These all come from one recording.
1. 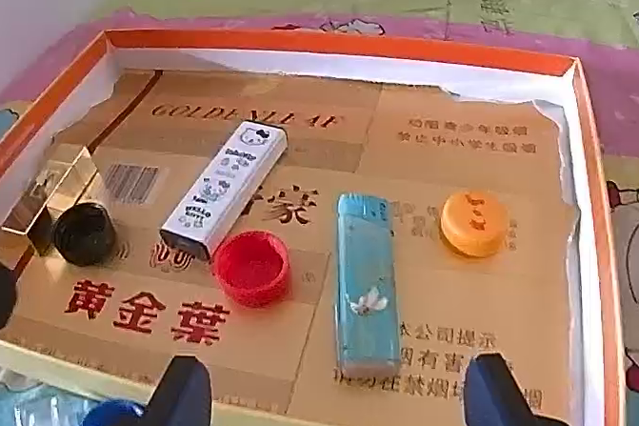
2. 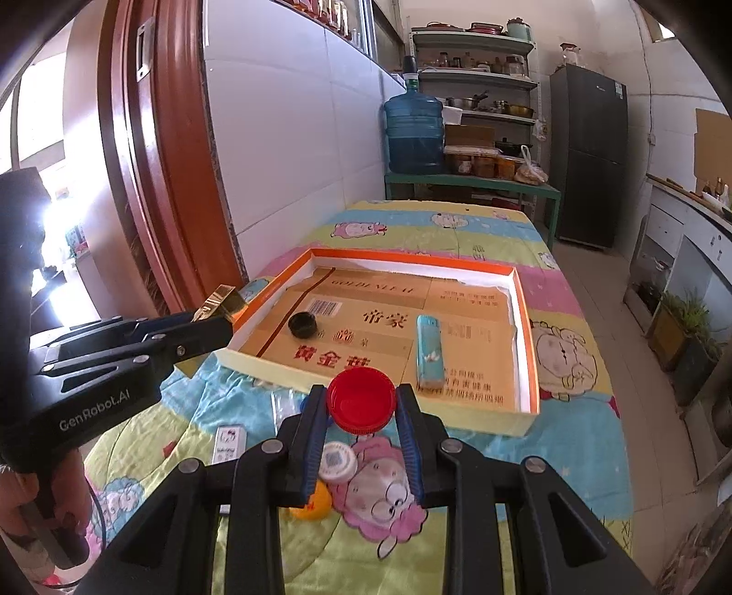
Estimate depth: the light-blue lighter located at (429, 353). approximately 24.7 cm
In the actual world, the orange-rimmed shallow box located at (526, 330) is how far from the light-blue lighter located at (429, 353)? approximately 10.0 cm
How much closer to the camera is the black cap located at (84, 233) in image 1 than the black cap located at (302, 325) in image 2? 4.5 cm
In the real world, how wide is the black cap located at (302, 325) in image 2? approximately 3.1 cm
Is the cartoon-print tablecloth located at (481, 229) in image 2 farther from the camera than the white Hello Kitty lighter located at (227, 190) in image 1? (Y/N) Y
